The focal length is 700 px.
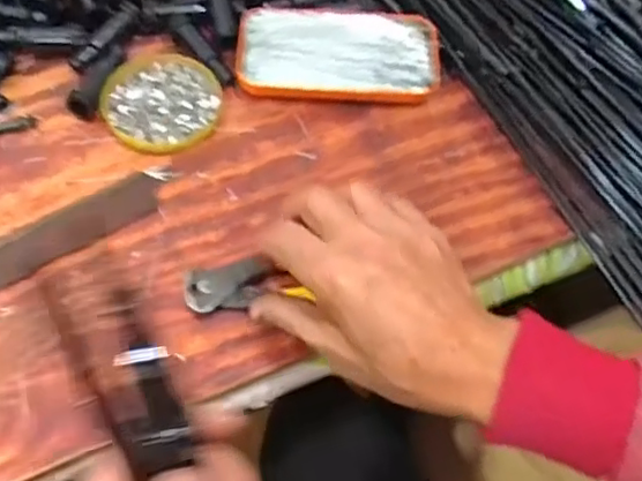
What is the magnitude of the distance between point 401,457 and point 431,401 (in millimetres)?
261

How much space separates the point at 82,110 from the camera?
1.631ft

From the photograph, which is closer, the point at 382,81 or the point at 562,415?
the point at 562,415

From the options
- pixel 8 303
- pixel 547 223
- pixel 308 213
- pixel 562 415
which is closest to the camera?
pixel 562 415

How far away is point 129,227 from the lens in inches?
18.34

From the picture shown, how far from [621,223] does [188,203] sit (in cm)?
29.3

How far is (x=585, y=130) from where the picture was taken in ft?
1.688

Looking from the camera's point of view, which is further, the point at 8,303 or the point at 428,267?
the point at 8,303

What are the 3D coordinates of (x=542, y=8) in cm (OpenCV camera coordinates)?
(16.2, -17.1, 53.4)

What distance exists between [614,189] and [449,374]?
0.780 feet

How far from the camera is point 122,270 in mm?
453

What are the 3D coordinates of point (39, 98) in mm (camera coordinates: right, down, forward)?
(-215, -109, 522)

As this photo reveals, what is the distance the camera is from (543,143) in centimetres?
51.6

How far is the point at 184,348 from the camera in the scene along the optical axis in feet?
1.417

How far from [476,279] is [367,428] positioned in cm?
17.7

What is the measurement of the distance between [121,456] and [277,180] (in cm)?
25.9

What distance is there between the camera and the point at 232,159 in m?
0.494

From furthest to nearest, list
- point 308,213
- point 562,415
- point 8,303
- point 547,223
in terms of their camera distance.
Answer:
point 547,223, point 8,303, point 308,213, point 562,415

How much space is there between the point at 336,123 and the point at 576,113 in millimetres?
170

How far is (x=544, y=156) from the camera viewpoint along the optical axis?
51.6 centimetres

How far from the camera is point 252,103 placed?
523 millimetres

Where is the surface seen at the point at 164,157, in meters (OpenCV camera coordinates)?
(-0.111, -0.059, 0.493)
